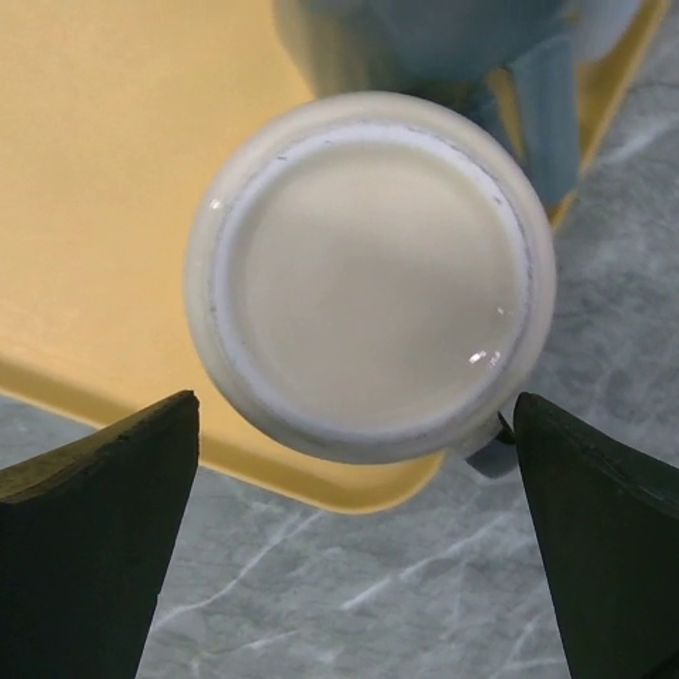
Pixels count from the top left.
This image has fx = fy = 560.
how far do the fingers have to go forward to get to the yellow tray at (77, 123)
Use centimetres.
9.1 centimetres more.
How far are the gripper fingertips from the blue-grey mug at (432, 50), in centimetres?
Distance is 8.7 centimetres.
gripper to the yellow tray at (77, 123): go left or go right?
Confirmed: left.
